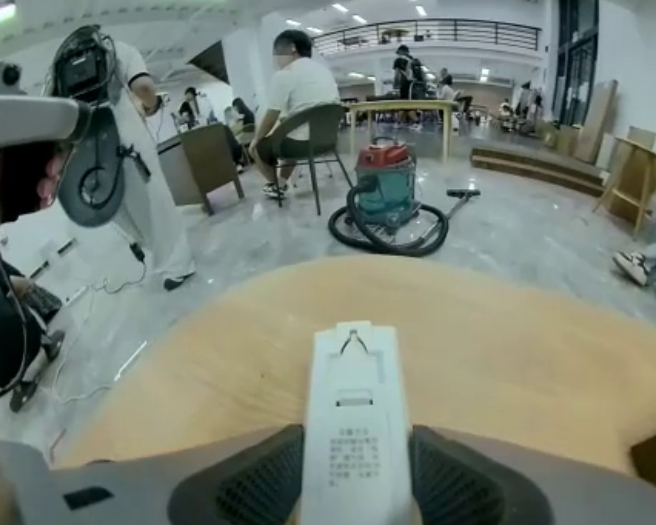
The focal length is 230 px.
how much further back is point x=431, y=245 compared to the remote @ x=354, y=454
Use millimeters. Tell me briefly. Answer: About 984 millimeters.
Find the distance between point x=468, y=191 and the camera. Use millimeters. Tell me briefly. Answer: 1623 millimeters or so.
Which has the larger depth value, point x=485, y=402 or point x=219, y=365? Tell me briefly. Answer: Point x=219, y=365, it's more distant.
How far is point x=424, y=188 from where the picture was taken, in millimeters? Tell me briefly. Answer: 1881 millimeters from the camera.
